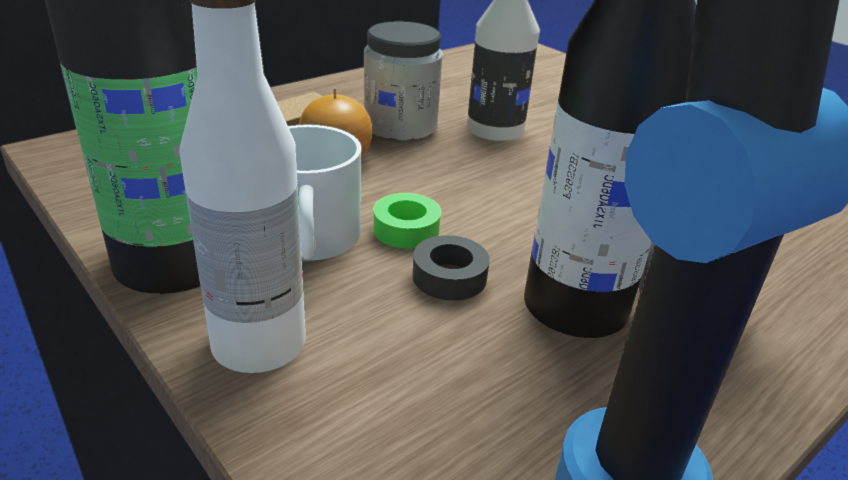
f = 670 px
If I'm looking through this camera, how far away is the jar @ [402, 80]? In centimeters, please.
Answer:
roughly 65.1 cm
quick check: the spot at pixel [644, 428] or the spot at pixel [698, 168] closer to cam?
Answer:
the spot at pixel [698, 168]
How much distance lies between the spot at pixel [161, 174] and the jar @ [402, 80], point to point? In centimeters, please.
Answer:
roughly 29.2 cm
